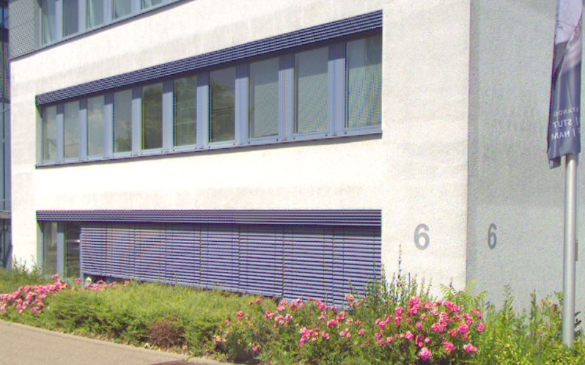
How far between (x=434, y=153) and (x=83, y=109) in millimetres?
10977

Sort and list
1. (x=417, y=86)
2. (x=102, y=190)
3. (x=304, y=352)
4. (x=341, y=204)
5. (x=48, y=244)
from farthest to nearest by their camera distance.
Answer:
(x=48, y=244) > (x=102, y=190) > (x=341, y=204) > (x=417, y=86) > (x=304, y=352)

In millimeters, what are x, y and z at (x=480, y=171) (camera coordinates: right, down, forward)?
(2870, -154, 11447)

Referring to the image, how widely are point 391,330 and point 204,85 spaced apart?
9.30 metres

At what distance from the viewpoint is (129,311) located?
10664mm

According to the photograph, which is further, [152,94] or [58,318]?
[152,94]

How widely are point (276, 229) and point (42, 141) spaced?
9.80 meters

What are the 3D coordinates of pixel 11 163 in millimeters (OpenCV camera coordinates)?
(-8513, -549, 21616)

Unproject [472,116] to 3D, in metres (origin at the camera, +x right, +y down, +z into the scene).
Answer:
(2.70, -0.95, 11.30)

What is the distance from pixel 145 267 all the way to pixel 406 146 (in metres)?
7.74

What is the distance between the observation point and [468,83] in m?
11.3

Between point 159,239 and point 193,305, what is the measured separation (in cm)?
661

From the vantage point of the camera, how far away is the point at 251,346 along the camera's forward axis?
29.0 ft

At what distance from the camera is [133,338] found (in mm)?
10618

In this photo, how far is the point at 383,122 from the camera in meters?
12.3

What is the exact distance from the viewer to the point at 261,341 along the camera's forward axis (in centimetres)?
929

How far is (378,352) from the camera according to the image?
787cm

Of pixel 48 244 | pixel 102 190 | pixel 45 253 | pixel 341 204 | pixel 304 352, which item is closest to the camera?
pixel 304 352

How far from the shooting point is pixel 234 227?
589 inches

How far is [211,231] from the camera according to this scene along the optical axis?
1543cm

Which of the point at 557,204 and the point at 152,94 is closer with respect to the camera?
the point at 557,204

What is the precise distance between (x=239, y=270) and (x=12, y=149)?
34.3ft

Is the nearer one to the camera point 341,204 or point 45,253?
point 341,204
